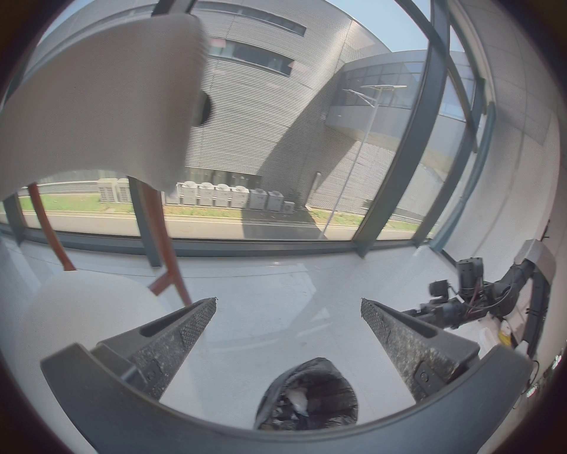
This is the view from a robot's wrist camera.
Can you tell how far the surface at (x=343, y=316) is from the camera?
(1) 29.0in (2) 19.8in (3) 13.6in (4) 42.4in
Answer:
1
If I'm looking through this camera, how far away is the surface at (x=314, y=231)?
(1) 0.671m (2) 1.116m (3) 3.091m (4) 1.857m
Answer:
2
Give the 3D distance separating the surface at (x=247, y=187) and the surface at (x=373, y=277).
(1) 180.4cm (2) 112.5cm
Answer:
2
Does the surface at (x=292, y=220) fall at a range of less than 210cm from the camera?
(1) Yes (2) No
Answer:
1
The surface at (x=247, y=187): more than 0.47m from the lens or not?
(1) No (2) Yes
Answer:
2
